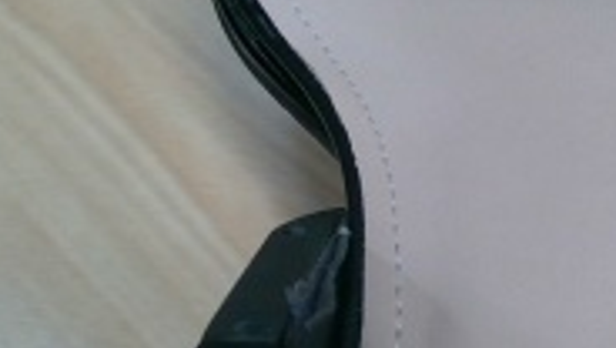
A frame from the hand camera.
point (212, 92) observed depth: 7.0 inches
point (520, 25) distance to camera: 3.7 inches
point (460, 346) range from camera: 3.0 inches
point (142, 185) camera distance: 6.8 inches
nearer to lens (point (75, 102) / point (376, 112)): Point (376, 112)
point (219, 118) depth (from camera): 6.9 inches
